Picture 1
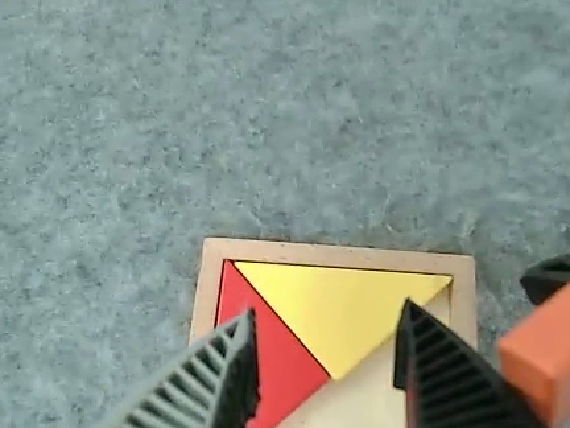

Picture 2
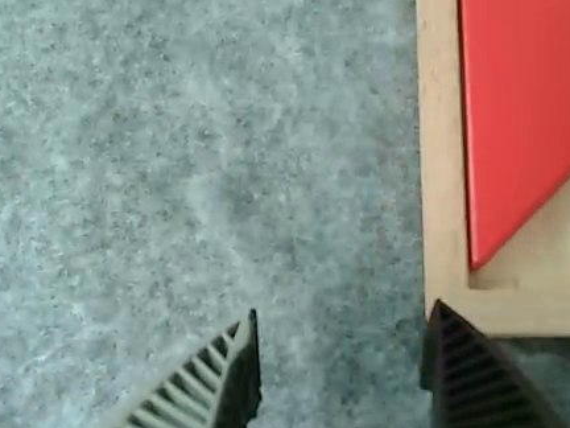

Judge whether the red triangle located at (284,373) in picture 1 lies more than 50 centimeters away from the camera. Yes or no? no
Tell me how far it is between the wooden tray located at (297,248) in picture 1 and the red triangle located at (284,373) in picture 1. roughly 5.7 centimeters
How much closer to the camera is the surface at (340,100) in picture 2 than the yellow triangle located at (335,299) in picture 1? 9.5 centimeters
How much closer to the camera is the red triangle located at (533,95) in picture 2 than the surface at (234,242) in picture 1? 13.5 centimeters
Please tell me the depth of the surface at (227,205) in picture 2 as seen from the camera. roughly 16.0 centimeters
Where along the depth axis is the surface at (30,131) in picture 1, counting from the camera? roughly 30.5 centimeters
